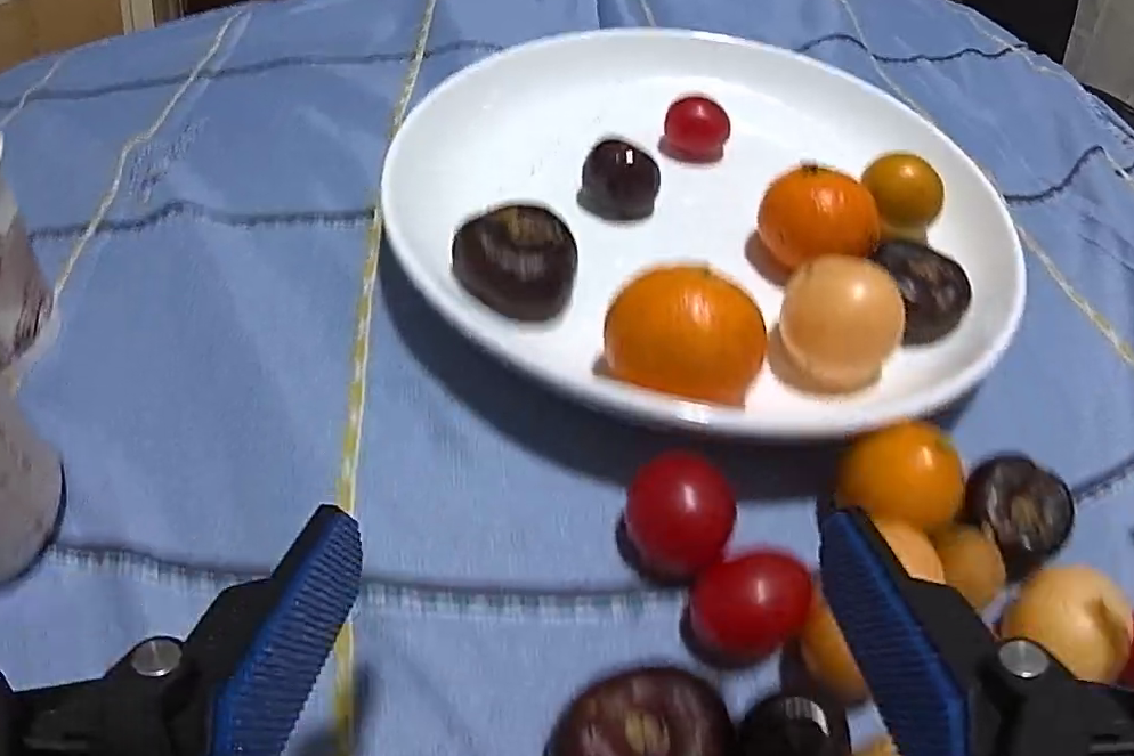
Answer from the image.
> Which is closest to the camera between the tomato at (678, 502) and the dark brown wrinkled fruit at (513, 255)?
Depth-wise, of the tomato at (678, 502) and the dark brown wrinkled fruit at (513, 255), the nearer is the tomato.
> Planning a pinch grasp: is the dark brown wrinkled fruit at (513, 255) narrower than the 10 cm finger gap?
yes
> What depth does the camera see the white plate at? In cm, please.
The depth of the white plate is 31.0 cm.
